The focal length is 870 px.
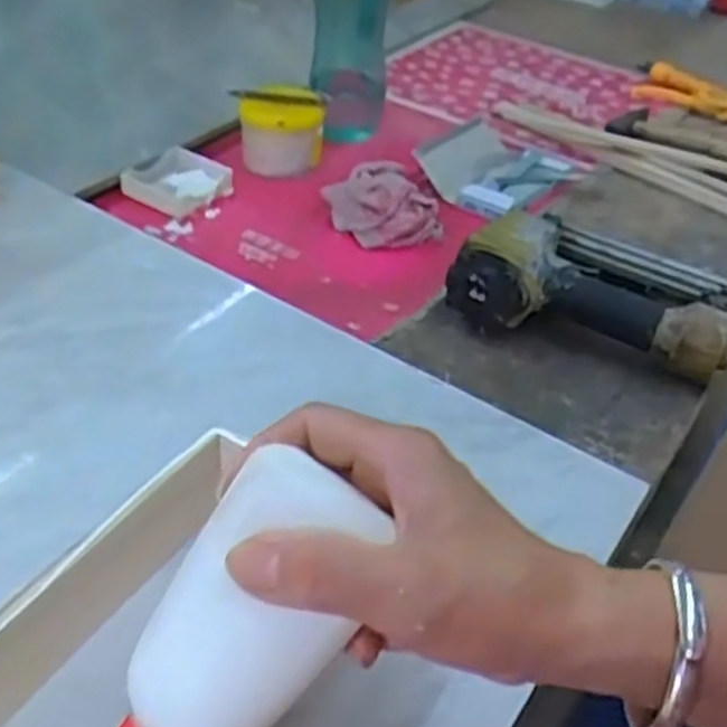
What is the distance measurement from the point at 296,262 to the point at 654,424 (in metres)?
0.308

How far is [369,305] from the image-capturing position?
26.74 inches

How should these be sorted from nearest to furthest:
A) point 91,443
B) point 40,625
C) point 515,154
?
1. point 40,625
2. point 91,443
3. point 515,154

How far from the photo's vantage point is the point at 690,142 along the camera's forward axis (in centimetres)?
89.7

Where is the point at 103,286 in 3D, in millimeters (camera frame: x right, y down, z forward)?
(-189, -56, 628)

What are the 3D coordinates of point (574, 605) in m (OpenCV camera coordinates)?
(0.068, 0.078, 0.287)

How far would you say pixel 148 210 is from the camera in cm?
76.3

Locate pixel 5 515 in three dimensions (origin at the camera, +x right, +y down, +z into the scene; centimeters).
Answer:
(-19.3, 8.2, 47.0)

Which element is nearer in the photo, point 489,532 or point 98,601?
point 489,532

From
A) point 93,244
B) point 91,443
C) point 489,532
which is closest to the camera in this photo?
point 489,532

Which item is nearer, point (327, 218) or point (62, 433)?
point (62, 433)

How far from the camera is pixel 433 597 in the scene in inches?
10.63

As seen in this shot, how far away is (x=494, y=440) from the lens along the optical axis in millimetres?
542

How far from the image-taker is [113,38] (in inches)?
40.42

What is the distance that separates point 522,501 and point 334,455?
21.4cm

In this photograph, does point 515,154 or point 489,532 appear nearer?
point 489,532

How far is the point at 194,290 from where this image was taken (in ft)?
2.039

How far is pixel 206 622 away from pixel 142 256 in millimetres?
428

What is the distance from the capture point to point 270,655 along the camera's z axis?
0.285 m

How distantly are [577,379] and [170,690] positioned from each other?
40.4 centimetres

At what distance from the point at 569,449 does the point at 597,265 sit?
0.195 meters

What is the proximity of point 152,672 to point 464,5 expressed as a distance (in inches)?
46.51

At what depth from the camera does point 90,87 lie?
3.050ft
